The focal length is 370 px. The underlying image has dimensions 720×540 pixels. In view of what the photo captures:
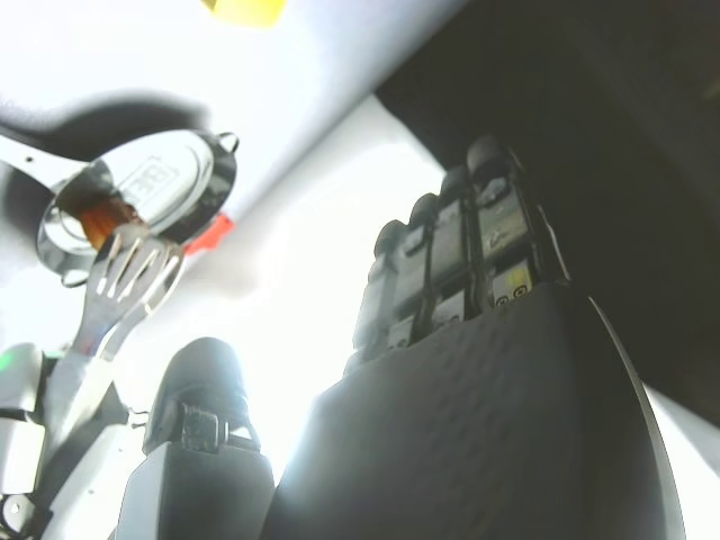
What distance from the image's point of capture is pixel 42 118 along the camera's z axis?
0.186 metres

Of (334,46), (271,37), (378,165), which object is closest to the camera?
(271,37)

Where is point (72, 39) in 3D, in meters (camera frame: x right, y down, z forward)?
(-0.145, -0.115, 0.166)

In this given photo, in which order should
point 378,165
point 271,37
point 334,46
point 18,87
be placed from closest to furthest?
1. point 18,87
2. point 271,37
3. point 334,46
4. point 378,165

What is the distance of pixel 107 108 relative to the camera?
0.212m

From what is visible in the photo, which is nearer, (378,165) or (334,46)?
(334,46)

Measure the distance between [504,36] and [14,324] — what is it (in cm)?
66.8

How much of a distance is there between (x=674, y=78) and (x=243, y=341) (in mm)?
701

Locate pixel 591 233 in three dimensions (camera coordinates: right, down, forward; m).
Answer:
(0.318, -0.083, 0.572)

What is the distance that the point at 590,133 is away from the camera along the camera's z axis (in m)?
0.534

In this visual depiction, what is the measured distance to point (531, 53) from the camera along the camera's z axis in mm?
534

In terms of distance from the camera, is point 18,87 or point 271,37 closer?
point 18,87

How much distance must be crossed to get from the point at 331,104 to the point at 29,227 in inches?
12.24

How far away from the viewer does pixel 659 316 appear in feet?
1.863

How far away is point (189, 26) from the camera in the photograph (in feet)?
0.685

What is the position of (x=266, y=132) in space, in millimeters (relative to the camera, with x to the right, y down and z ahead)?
(-119, -155, 370)

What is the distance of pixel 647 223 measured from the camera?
0.542 meters

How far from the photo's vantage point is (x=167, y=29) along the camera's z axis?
0.656 ft

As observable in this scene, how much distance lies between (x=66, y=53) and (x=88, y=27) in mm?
16

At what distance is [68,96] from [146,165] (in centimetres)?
8.8

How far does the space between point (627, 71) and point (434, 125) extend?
281 mm

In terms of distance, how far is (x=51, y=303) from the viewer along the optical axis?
0.324 metres
